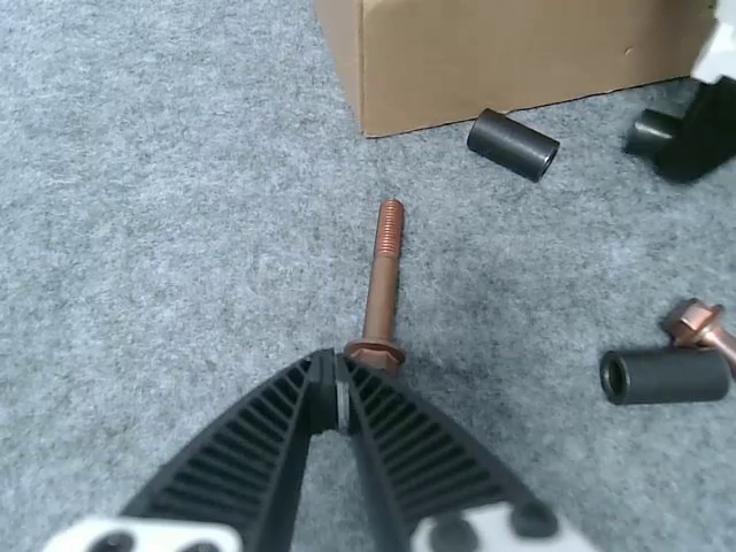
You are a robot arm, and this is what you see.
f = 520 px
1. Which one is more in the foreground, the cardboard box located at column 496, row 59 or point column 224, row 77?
The cardboard box located at column 496, row 59 is closest.
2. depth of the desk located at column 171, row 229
I'd estimate 8.2 inches.
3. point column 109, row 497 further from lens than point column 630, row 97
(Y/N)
N.
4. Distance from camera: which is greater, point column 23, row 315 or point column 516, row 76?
point column 516, row 76
